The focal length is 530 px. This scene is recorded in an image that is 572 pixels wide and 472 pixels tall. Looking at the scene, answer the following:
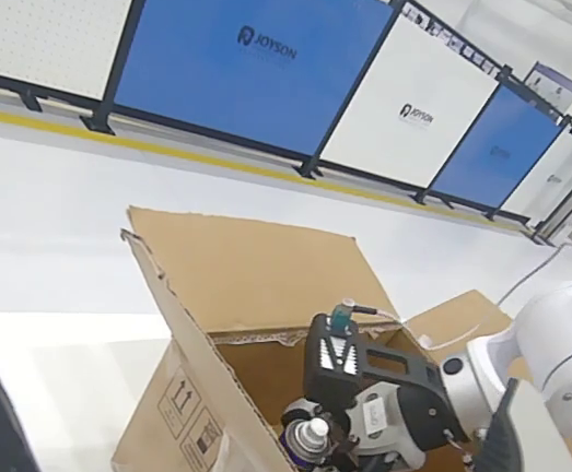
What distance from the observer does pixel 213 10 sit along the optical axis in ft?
8.586

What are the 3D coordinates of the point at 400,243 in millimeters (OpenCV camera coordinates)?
(717, 53, 3403)

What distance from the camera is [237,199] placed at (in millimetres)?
2714

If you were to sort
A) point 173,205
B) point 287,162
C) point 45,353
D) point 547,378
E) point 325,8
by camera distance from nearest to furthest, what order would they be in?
point 547,378 < point 45,353 < point 173,205 < point 325,8 < point 287,162

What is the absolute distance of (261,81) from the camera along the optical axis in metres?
2.984

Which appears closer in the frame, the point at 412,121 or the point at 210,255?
the point at 210,255

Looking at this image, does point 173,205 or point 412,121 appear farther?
point 412,121

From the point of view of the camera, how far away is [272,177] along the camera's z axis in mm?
3233

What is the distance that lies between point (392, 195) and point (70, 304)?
3187 millimetres

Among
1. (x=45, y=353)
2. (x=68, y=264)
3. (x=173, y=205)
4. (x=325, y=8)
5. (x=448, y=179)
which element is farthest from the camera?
(x=448, y=179)

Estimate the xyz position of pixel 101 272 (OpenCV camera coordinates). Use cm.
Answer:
(-58.8, 11.0, 165.1)

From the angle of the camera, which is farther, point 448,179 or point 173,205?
point 448,179

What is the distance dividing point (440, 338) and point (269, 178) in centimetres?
267.0

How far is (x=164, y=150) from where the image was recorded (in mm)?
2773

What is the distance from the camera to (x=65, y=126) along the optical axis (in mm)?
2427

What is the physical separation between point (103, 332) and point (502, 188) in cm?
498.6

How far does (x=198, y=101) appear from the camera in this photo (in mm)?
2838

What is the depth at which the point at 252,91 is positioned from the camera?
2.986 m

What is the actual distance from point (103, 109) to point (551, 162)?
4248 millimetres

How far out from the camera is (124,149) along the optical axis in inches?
99.69

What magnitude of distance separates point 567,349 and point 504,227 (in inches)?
212.45

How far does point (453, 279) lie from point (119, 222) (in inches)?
85.78

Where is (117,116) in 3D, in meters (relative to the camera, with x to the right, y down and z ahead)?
(-0.828, -0.584, 2.692)
